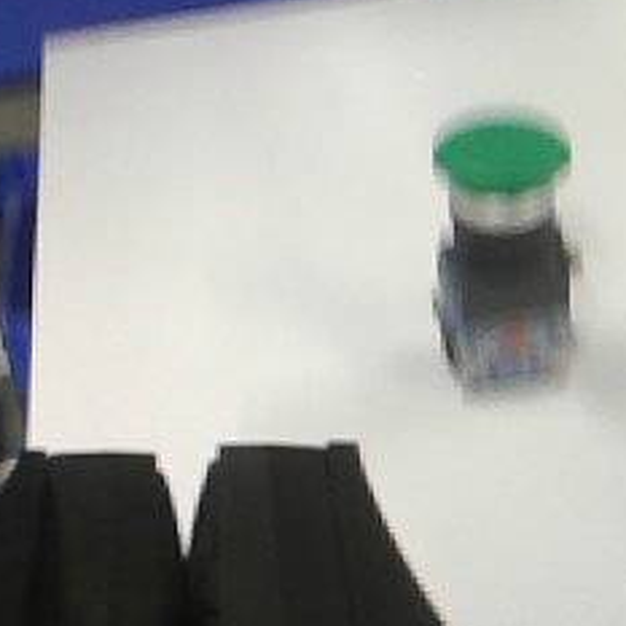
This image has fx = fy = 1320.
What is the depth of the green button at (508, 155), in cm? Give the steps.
Real span: about 3.5 cm
Endpoints: (436, 155), (568, 155)
Apparent span = 568 - 436 = 132 px
Depth = focal length * real span / apparent span = 1320 * 3.5 / 132 = 35.0 cm
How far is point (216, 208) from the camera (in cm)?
50.9
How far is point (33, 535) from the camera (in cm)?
9.6
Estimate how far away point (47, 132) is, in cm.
57.4
